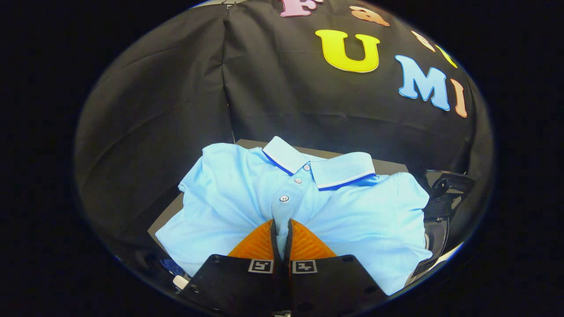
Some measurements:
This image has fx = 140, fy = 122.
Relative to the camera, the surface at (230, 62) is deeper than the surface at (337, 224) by 33.9 cm.
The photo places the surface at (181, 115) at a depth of 41.8 cm.
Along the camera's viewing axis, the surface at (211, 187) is 18.7 cm out.
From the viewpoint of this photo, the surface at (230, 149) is 23.6 cm away.
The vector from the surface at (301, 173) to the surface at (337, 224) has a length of 10.0 cm.
